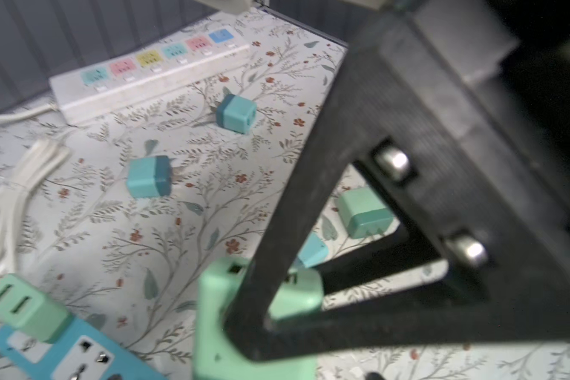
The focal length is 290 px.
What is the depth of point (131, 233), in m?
0.315
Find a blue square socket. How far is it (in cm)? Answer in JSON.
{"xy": [235, 110], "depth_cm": 38.2}
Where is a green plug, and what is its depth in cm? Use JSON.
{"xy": [14, 300], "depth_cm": 19.9}
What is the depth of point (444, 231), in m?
0.059
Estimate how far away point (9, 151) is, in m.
0.384
